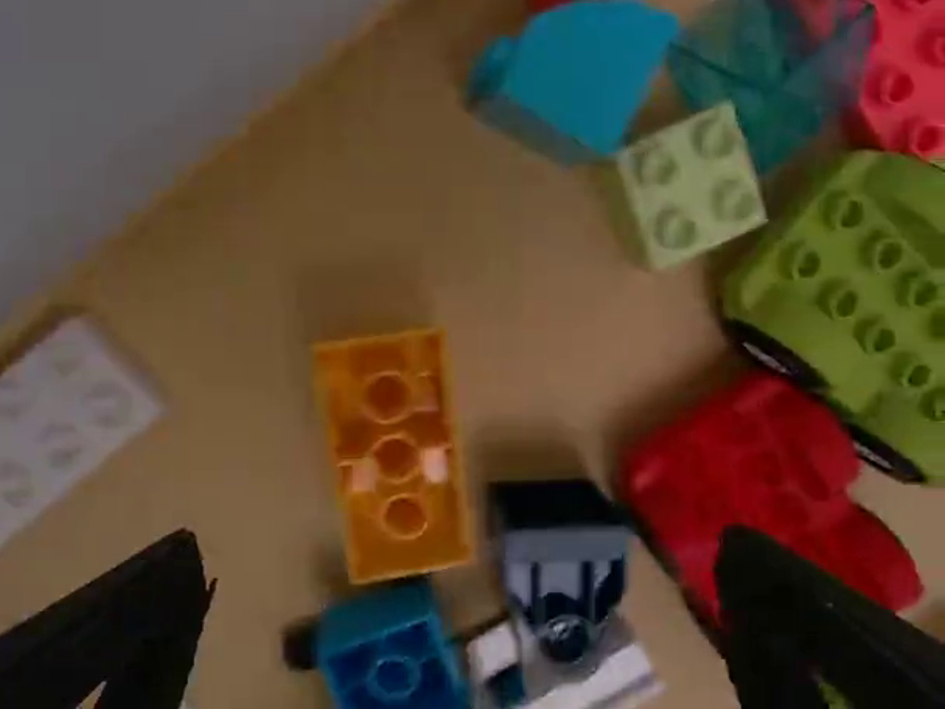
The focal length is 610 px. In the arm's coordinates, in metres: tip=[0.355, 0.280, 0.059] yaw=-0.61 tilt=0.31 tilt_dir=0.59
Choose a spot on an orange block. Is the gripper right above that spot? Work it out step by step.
Orange block: pixel (397, 453)
Spot straight below the gripper: (436, 442)
Gap right in the image ~ -0.010 m
Gap up in the image ~ -0.003 m
Image right, in the arm's axes = (cos(yaw), sin(yaw)) = (cos(-0.61), sin(-0.61)) = (0.820, -0.573)
Image up, in the arm's axes = (-sin(yaw), cos(yaw)) = (0.573, 0.820)
Move = gap right * image right + gap up * image up = -0.010 * (0.820, -0.573) + (-0.003) * (0.573, 0.820) = (-0.010, 0.003) m
Target = tip + move = (0.355, 0.280) + (-0.010, 0.003) = (0.345, 0.283) m
Distance to move = sqrt((-0.010)**2 + 0.003**2) = 0.010 m
Lined up (within 0.02 m)? 0.010 < 0.02, so yes
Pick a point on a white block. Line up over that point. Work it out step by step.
White block: pixel (44, 431)
Spot straight below the gripper: (436, 442)
Gap right in the image ~ -0.100 m
Gap up in the image ~ 0.002 m
Image right, in the arm's axes = (cos(yaw), sin(yaw)) = (cos(-0.61), sin(-0.61)) = (0.820, -0.573)
Image up, in the arm's axes = (-sin(yaw), cos(yaw)) = (0.573, 0.820)
Move = gap right * image right + gap up * image up = -0.100 * (0.820, -0.573) + 0.002 * (0.573, 0.820) = (-0.081, 0.059) m
Target = tip + move = (0.355, 0.280) + (-0.081, 0.059) = (0.274, 0.339) m
Distance to move = sqrt((-0.081)**2 + 0.059**2) = 0.100 m
Already lined up (within 0.02 m)? 0.100 >= 0.02, so no
